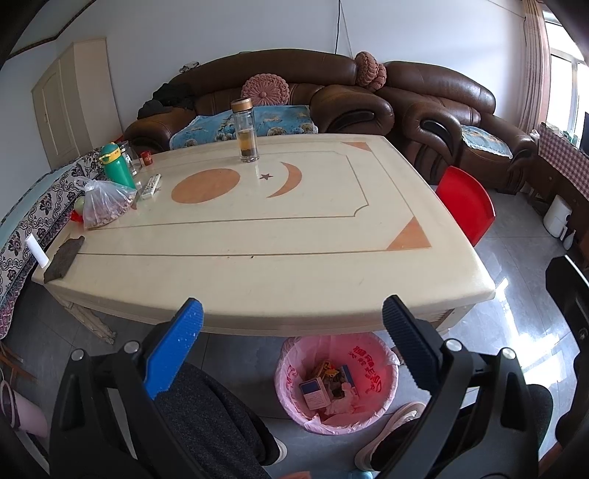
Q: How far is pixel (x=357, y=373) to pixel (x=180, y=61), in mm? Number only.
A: 2614
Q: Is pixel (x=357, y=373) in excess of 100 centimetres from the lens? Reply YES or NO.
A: NO
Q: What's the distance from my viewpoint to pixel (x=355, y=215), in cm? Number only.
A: 45.9
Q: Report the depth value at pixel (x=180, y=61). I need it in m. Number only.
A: 1.474
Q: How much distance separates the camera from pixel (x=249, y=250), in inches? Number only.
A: 15.8
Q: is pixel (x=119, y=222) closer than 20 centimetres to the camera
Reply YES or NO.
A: NO
